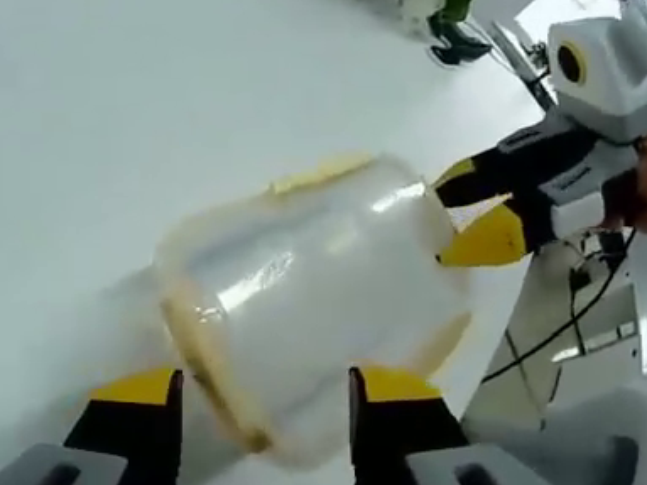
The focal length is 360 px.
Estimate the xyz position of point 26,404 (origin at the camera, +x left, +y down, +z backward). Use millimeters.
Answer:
(130, 81, -108)

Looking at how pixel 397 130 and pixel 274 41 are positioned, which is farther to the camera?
pixel 397 130

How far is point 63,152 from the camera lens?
0.16 m

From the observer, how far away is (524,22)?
3697 mm

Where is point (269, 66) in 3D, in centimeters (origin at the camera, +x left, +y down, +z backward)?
(4.6, -15.7, -29.1)

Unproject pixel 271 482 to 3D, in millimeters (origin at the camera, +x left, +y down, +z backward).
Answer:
(24, 135, -166)

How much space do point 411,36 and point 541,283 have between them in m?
2.46

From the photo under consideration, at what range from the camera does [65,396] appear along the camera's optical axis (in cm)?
12.3

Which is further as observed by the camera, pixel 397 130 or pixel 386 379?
pixel 397 130

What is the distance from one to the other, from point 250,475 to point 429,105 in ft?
1.54

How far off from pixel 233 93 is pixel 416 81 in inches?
12.58

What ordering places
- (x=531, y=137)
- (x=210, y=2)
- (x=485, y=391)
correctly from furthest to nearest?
(x=485, y=391), (x=210, y=2), (x=531, y=137)

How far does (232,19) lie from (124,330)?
293mm

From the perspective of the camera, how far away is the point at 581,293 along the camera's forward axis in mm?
2686

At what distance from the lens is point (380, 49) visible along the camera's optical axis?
1.464 ft

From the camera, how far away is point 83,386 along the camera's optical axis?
0.427ft

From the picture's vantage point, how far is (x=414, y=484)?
0.06 meters

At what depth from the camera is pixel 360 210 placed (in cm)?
17.5

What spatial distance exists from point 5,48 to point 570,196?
1.191ft

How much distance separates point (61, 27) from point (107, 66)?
0.06 m

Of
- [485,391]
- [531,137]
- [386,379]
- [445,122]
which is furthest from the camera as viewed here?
[485,391]

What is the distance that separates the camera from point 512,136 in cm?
22.1

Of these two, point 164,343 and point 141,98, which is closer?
point 164,343
